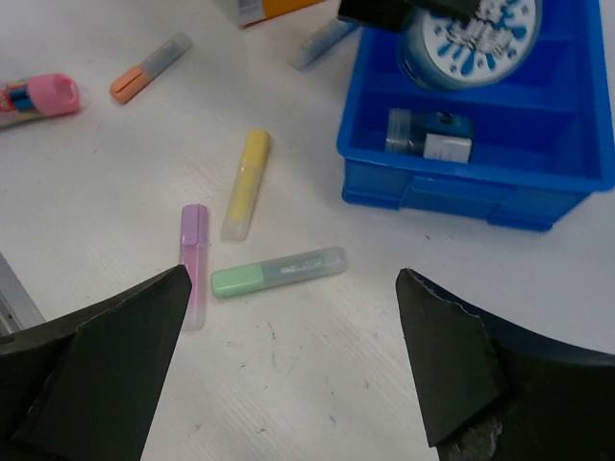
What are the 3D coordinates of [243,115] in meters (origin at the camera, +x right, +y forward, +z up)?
(-0.071, 0.415, 0.133)

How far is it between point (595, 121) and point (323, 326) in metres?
0.268

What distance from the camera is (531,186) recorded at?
0.877ft

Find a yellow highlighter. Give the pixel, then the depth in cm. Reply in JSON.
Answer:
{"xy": [247, 182], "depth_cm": 36.2}

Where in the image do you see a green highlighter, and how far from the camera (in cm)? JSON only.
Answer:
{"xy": [279, 272], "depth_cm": 32.4}

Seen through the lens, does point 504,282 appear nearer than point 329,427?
No

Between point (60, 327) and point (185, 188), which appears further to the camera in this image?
point (185, 188)

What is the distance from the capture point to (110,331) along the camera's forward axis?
0.092 m

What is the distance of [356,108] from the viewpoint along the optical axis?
11.87 inches

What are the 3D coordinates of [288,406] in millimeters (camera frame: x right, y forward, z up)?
(-15, 296, -135)

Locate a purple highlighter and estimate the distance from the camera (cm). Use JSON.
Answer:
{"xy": [193, 264], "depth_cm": 33.6}

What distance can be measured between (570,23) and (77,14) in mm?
592

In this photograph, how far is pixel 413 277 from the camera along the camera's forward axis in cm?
13.2

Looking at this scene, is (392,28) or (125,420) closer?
(125,420)

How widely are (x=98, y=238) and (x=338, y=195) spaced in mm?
240

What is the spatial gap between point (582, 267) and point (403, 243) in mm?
154

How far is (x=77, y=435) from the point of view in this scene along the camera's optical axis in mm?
79

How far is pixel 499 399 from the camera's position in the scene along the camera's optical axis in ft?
0.232

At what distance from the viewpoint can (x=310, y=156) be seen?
0.388 m

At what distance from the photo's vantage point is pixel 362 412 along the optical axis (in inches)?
11.45
